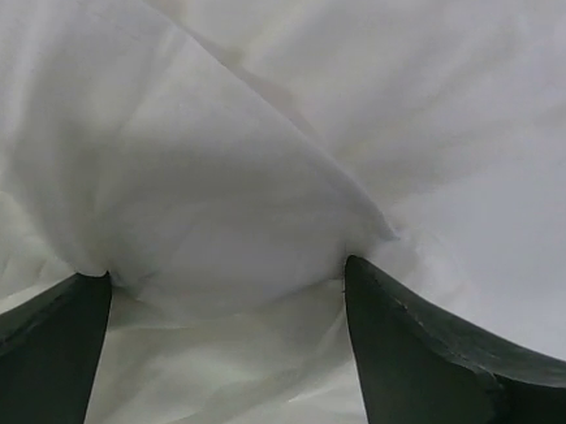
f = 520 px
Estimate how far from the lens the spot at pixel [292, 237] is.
~0.152 m
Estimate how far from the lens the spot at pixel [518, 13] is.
~0.118 m
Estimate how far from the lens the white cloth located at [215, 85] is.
~0.127 m
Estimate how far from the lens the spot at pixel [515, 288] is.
~0.173 m
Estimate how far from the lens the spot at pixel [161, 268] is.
~0.150 m
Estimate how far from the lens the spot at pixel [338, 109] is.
~0.130 m
